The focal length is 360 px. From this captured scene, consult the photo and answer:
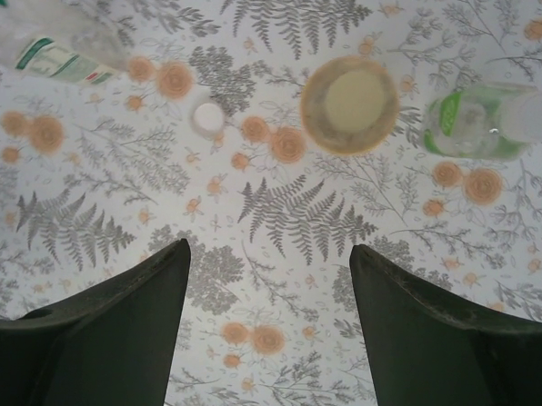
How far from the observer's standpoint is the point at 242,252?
0.42 metres

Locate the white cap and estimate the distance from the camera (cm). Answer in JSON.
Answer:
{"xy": [208, 117], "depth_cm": 40.4}

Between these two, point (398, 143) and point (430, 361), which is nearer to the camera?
point (430, 361)

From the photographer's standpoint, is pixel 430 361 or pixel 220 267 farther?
pixel 220 267

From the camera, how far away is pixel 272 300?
431 mm

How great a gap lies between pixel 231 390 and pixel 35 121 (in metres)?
0.41

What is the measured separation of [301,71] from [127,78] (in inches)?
7.78

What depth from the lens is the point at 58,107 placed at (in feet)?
1.38

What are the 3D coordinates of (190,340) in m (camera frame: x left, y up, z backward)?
(0.102, -0.174, -0.452)

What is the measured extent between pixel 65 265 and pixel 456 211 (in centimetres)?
47.8

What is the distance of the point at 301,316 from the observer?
1.410ft

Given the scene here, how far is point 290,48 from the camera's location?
1.255ft

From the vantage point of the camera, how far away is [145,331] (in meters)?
0.10

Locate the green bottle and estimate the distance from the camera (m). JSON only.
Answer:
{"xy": [467, 123], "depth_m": 0.271}

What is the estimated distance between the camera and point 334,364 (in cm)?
43.5

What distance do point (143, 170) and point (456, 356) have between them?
1.342 feet

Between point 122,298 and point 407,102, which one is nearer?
point 122,298

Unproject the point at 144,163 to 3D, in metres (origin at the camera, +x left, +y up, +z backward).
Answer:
(0.149, 0.047, -0.421)

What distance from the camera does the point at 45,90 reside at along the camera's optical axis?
1.380 ft

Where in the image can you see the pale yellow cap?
(349, 100)
